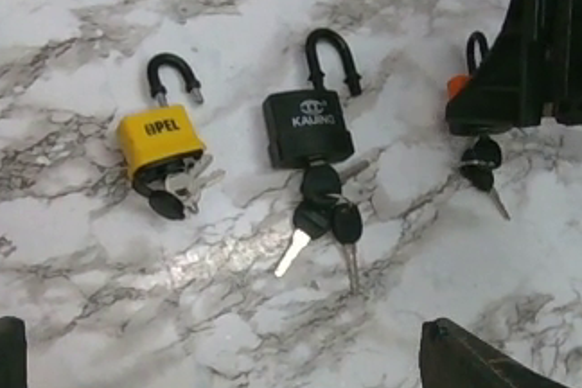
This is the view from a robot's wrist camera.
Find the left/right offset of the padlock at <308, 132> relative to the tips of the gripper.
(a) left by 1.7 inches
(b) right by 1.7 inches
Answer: b
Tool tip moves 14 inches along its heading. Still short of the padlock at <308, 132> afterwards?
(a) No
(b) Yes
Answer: a
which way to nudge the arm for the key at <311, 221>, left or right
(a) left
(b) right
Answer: b
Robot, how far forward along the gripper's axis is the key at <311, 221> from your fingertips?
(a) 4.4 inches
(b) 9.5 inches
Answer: b
